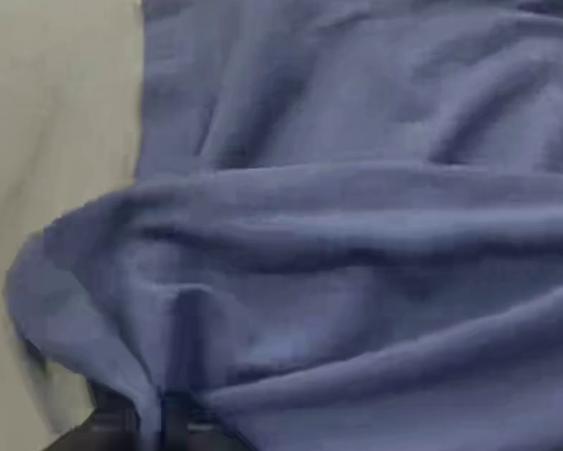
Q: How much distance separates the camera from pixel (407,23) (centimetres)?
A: It's 22.9 cm away.
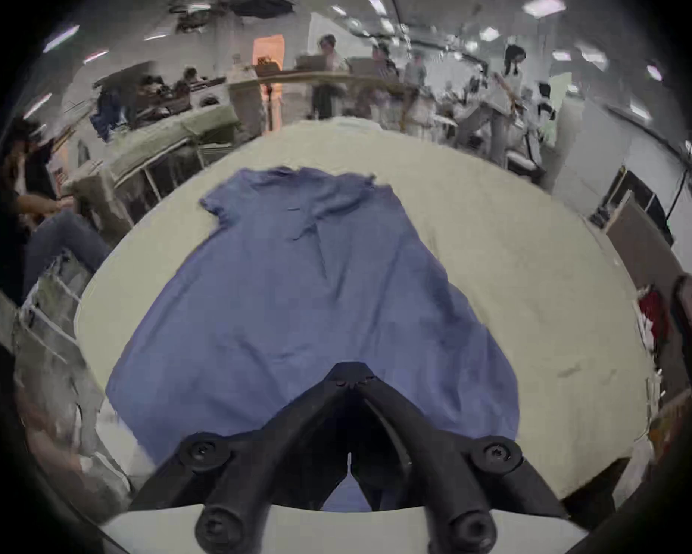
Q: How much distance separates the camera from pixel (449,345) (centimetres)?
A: It's 21.5 cm away.
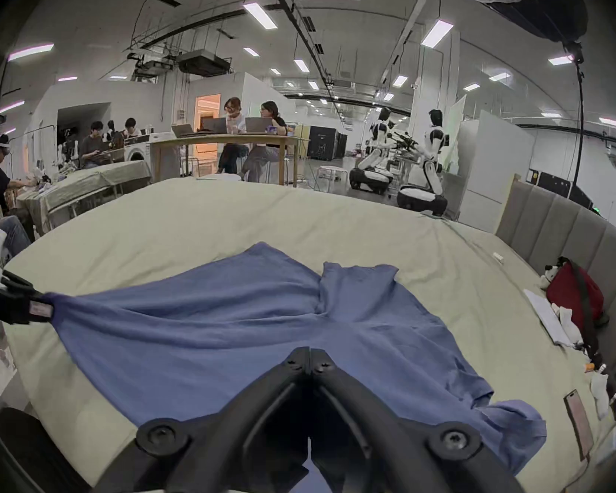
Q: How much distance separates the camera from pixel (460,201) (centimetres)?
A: It's 251.9 cm away.
